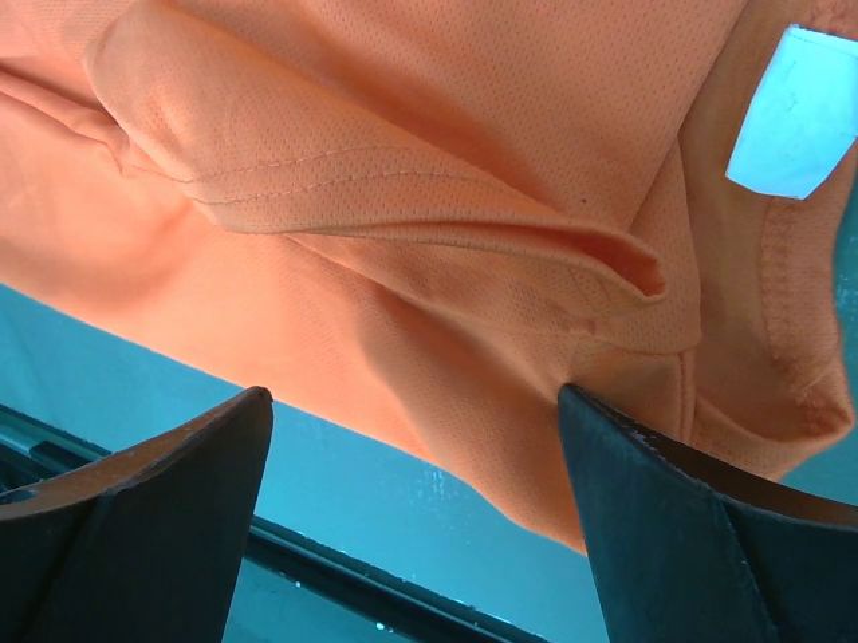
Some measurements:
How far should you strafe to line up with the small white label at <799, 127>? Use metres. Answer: 0.071 m right
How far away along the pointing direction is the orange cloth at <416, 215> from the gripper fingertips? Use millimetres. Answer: 6 mm
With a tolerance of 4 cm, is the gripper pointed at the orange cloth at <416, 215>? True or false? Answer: false
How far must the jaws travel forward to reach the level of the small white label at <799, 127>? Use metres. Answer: 0.008 m
